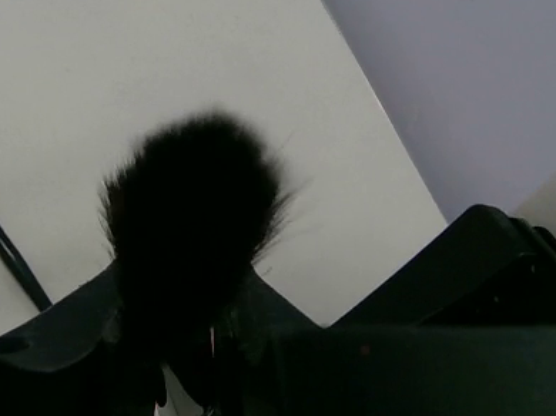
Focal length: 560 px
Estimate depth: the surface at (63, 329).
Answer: 79 millimetres.
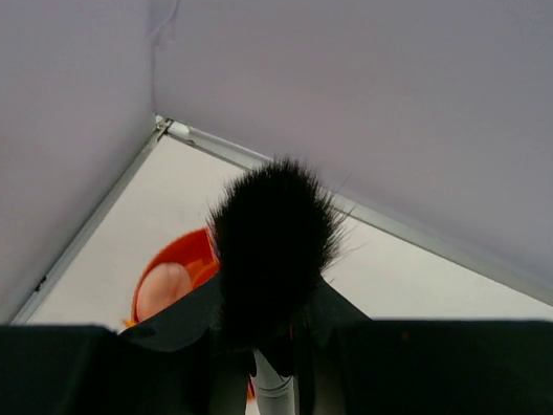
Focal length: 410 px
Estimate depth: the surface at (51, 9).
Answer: 302 millimetres.
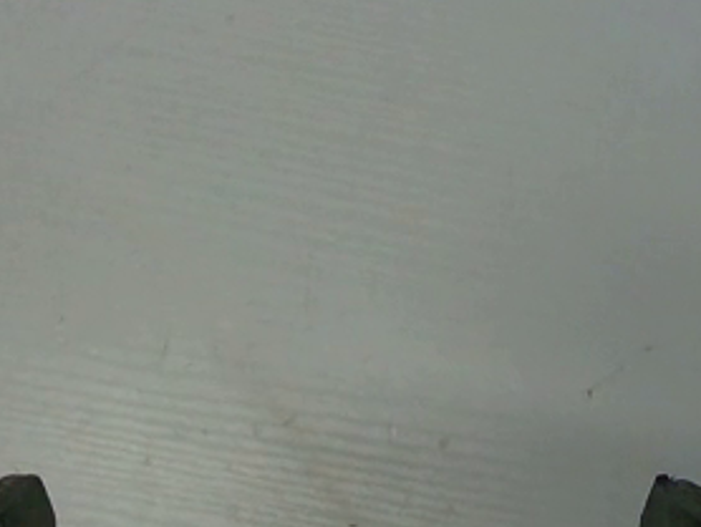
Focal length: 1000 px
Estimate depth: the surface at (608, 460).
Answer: 221 millimetres.
